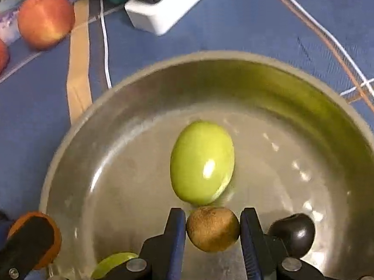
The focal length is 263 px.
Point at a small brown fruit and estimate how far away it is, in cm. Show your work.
Pixel: (213, 229)
Endpoints: (212, 206), (212, 252)
Apparent size = 252 - 206 = 46 px
Physical size ≈ 2.2 cm
Depth = focal length × physical size / apparent size = 263 × 2.2 / 46 = 12.6 cm
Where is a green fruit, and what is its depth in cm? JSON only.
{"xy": [202, 168], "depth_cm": 14.6}
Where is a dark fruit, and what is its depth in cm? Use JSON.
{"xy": [293, 233], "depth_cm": 13.6}
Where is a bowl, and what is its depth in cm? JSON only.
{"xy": [360, 129], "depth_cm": 14.1}
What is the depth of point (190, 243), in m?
0.166
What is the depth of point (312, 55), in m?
0.203
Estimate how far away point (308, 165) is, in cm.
16.9
